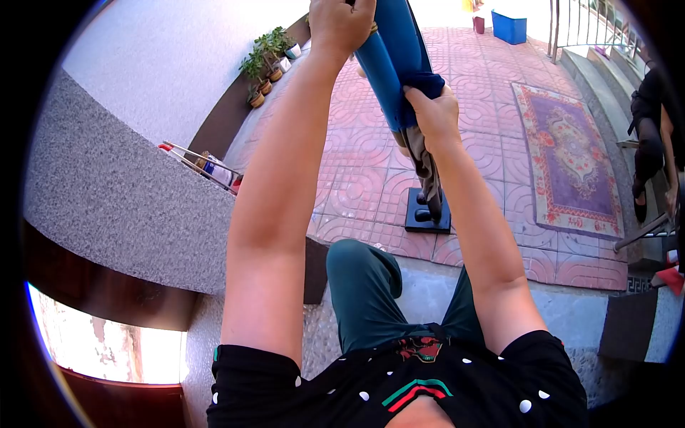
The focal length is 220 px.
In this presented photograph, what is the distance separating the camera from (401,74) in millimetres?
289

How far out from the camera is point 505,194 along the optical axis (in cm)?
83.7

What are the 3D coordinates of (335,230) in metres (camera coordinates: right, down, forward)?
(-0.118, 0.044, 1.092)

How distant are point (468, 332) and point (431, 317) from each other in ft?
1.506

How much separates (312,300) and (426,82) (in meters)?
0.977

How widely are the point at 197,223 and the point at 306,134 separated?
0.414 m

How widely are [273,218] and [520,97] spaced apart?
5.064 ft

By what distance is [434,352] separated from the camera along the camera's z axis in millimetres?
262

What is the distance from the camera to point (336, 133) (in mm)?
1348

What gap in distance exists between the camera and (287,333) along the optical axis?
170mm

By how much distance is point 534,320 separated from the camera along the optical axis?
6.95 inches

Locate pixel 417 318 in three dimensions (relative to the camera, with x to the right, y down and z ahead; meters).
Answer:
(0.239, 0.391, 0.808)

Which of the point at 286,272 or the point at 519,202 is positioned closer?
the point at 286,272

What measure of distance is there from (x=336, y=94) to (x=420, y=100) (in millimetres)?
1529

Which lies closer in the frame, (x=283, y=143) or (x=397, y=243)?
(x=283, y=143)

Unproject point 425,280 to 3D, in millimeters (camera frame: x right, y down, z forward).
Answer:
(275, 240, 852)

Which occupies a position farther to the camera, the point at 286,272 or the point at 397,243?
the point at 397,243

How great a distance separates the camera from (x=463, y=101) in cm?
109.0

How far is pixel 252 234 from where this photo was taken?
184 millimetres

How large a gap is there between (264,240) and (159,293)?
5.044 feet

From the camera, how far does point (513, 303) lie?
0.213 m
